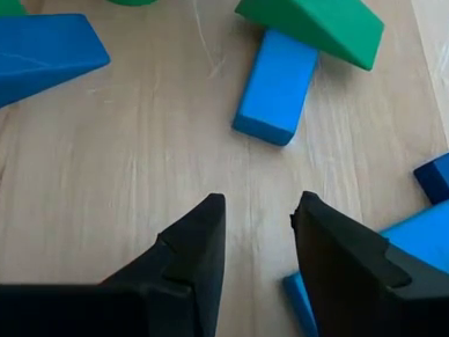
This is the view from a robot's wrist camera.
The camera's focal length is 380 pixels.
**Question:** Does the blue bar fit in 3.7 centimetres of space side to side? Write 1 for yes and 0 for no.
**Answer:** 1

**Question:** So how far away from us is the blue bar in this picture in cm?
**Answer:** 15.3 centimetres

